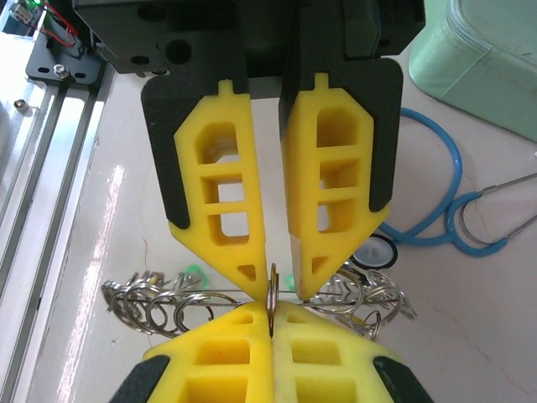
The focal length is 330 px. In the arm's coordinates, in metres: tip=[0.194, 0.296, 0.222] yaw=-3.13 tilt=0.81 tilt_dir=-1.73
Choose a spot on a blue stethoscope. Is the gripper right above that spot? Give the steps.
Blue stethoscope: at (450, 205)
Going straight down, the gripper lands at: (226, 316)
Error right in the image ≈ 0.234 m
Error up in the image ≈ 0.114 m
Image right, in the arm's axes = (cos(yaw), sin(yaw)) = (cos(-3.13), sin(-3.13)) = (-1.000, -0.012)
Image up, in the arm's axes = (-sin(yaw), cos(yaw)) = (0.012, -1.000)
Move = error right × image right + error up × image up = 0.234 × (-1.000, -0.012) + 0.114 × (0.012, -1.000) = (-0.233, -0.117) m
Goal = tip + move = (0.194, 0.296) + (-0.233, -0.117) = (-0.039, 0.179) m
Length of the move = √((-0.233)² + (-0.117)²) = 0.261 m
Lined up (within 0.02 m)? 0.261 ≥ 0.02, so no
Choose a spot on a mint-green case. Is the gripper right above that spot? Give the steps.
Mint-green case: at (474, 52)
Going straight down, the gripper lands at: (226, 316)
Error right in the image ≈ 0.235 m
Error up in the image ≈ 0.256 m
Image right, in the arm's axes = (cos(yaw), sin(yaw)) = (cos(-3.13), sin(-3.13)) = (-1.000, -0.012)
Image up, in the arm's axes = (-sin(yaw), cos(yaw)) = (0.012, -1.000)
Move = error right × image right + error up × image up = 0.235 × (-1.000, -0.012) + 0.256 × (0.012, -1.000) = (-0.232, -0.259) m
Goal = tip + move = (0.194, 0.296) + (-0.232, -0.259) = (-0.038, 0.037) m
Length of the move = √((-0.232)² + (-0.259)²) = 0.348 m
Lined up (within 0.02 m)? 0.348 ≥ 0.02, so no
